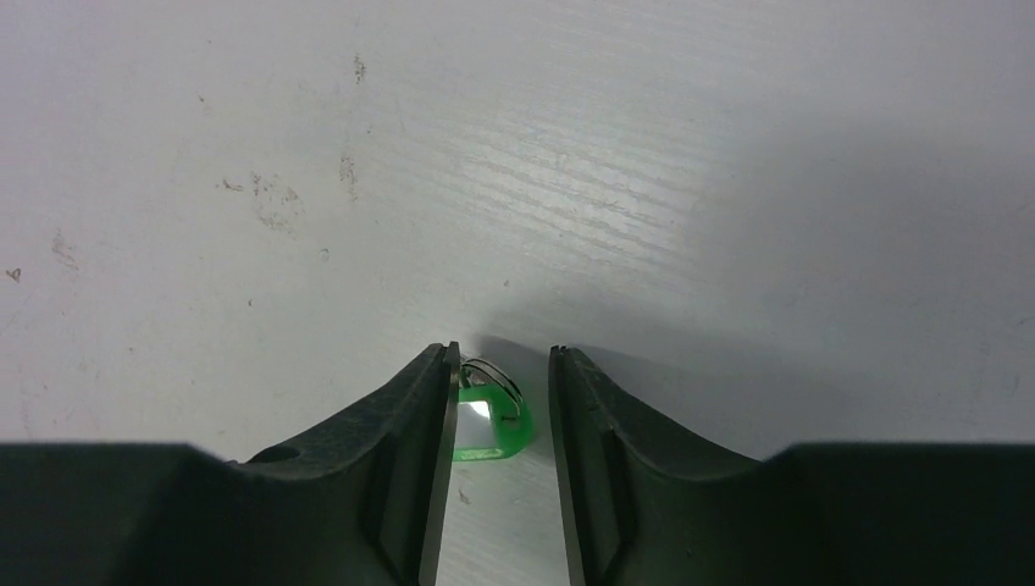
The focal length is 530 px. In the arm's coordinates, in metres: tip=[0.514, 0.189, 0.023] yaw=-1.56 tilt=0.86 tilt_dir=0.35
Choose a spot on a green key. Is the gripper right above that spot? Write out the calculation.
Green key: pixel (498, 421)
Where the gripper would land: (513, 351)
Gap right in the image: about -0.003 m
Gap up in the image: about -0.019 m
Image right, in the arm's axes = (cos(yaw), sin(yaw)) = (cos(-1.56), sin(-1.56)) = (0.011, -1.000)
Image up, in the arm's axes = (-sin(yaw), cos(yaw)) = (1.000, 0.011)
Move = gap right * image right + gap up * image up = -0.003 * (0.011, -1.000) + (-0.019) * (1.000, 0.011) = (-0.019, 0.003) m
New position = tip + move = (0.514, 0.189) + (-0.019, 0.003) = (0.495, 0.192) m
Distance to move = sqrt((-0.019)^2 + 0.003^2) = 0.019 m
Lined up (within 0.02 m)? 0.019 < 0.02, so yes
